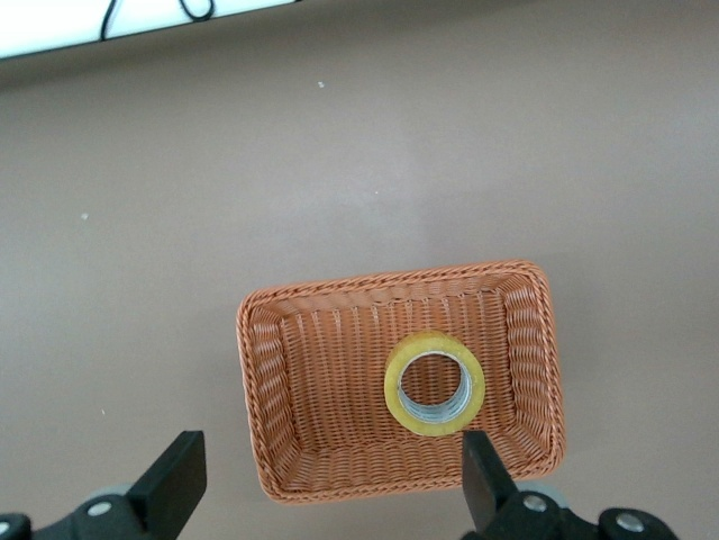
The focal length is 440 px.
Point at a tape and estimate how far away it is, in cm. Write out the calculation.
Pixel: (443, 419)
Edges: (434, 331), (434, 435)
Apparent span = 435 - 331 = 104 px
True span: about 11.5 cm
Depth = focal length * true span / apparent span = 440 * 11.5 / 104 = 48.7 cm
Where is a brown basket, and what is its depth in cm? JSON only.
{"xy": [318, 340], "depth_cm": 53.1}
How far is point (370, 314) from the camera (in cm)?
52.7
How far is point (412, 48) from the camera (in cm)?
52.2
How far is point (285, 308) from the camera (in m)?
0.510
